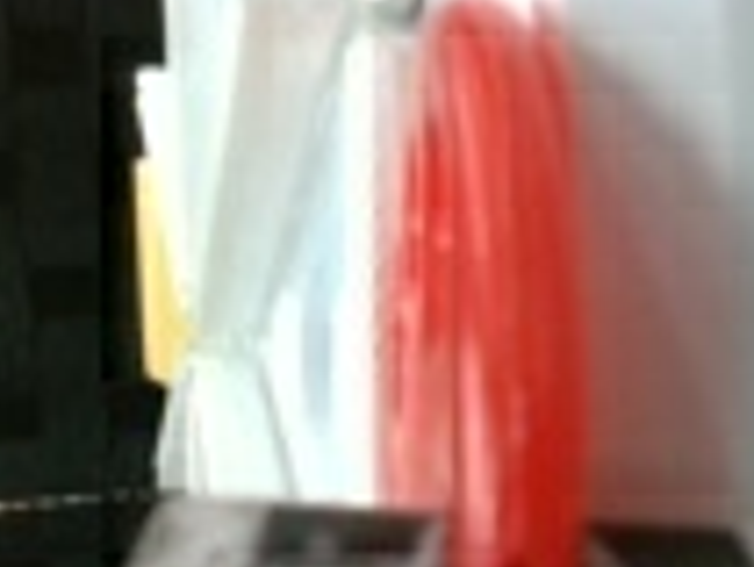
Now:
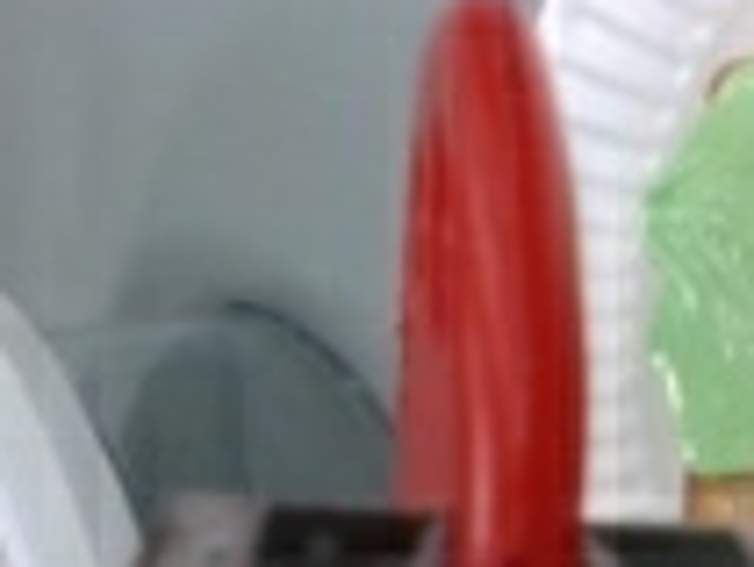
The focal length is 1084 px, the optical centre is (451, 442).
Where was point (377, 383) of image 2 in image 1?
out of view
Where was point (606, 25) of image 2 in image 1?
out of view
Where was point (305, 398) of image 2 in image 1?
out of view
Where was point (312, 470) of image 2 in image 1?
out of view
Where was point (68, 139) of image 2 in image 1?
out of view
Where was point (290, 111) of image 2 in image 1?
out of view
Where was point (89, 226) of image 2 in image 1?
out of view
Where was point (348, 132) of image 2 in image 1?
out of view
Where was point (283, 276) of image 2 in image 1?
out of view
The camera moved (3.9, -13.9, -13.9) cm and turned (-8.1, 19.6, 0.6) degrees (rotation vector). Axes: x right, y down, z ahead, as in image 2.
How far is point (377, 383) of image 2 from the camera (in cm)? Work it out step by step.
Match in image 1: out of view, so can't triangulate
Estimated depth ≈ 28.1 cm
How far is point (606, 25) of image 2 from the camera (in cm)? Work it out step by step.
Match in image 1: out of view, so can't triangulate
Estimated depth ≈ 18.5 cm
